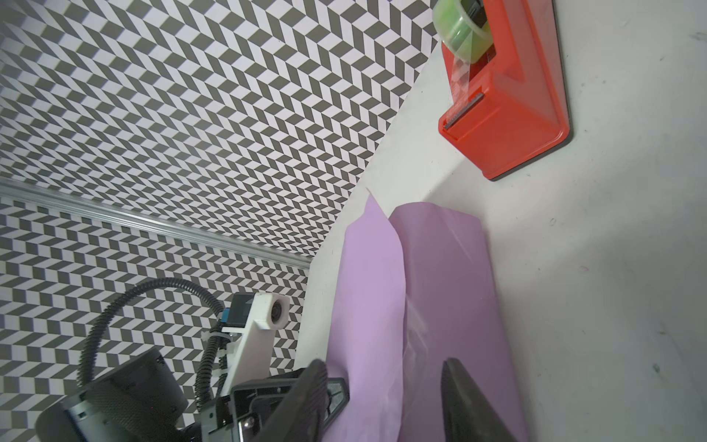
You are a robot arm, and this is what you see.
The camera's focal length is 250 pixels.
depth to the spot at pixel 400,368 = 0.118 meters
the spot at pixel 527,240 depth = 0.158 meters
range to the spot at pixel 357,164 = 0.580 meters
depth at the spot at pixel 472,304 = 0.149 meters
